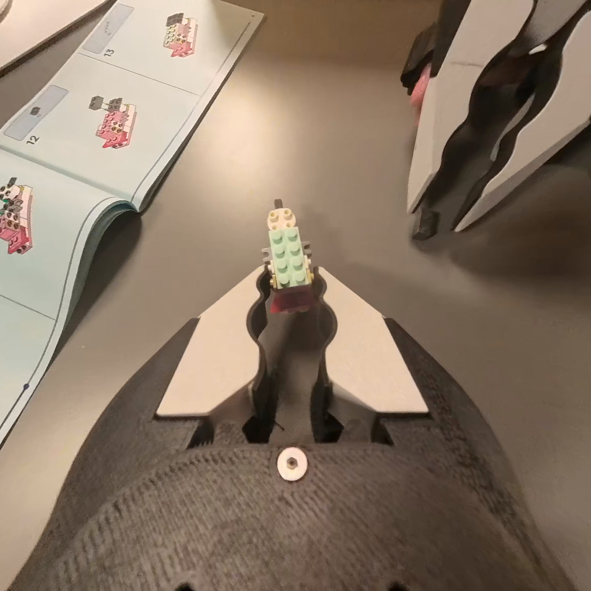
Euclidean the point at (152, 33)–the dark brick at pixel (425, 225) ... 26.7 centimetres
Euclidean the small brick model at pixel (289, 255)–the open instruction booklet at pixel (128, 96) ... 19.2 centimetres
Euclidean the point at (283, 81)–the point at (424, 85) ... 10.8 centimetres
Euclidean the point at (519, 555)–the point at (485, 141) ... 22.7 centimetres
